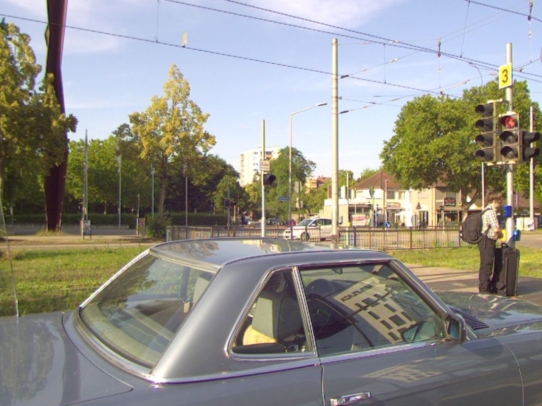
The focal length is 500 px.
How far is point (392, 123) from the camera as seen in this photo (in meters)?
61.1

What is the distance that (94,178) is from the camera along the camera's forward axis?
5935cm

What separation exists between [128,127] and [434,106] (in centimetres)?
3449

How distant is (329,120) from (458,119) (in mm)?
36646

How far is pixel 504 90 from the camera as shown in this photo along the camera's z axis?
9531mm

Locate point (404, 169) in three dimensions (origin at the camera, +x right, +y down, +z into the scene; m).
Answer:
(15.14, -3.63, 57.40)

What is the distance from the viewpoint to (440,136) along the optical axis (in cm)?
5258

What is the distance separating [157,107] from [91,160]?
30919 millimetres

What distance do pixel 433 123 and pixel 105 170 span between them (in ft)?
135

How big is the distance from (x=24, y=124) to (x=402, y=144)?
40.6 meters

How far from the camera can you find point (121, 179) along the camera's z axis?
6073 centimetres

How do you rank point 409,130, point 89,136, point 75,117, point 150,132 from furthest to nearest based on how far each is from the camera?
point 89,136, point 409,130, point 150,132, point 75,117

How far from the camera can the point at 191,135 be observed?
101ft

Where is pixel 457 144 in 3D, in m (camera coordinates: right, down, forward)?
(20.17, -6.09, 55.00)

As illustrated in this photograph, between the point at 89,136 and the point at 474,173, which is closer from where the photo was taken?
the point at 474,173

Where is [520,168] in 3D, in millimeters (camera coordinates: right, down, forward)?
(25885, -3400, 52883)

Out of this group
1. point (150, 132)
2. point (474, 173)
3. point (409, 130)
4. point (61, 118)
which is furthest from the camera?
point (474, 173)

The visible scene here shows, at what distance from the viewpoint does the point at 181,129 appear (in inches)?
1307

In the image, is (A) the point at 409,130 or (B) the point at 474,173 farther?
(B) the point at 474,173

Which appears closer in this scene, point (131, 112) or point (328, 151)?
point (328, 151)

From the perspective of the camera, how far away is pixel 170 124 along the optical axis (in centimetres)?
3005

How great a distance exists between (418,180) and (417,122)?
790 centimetres

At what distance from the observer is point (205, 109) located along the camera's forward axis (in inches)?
1276
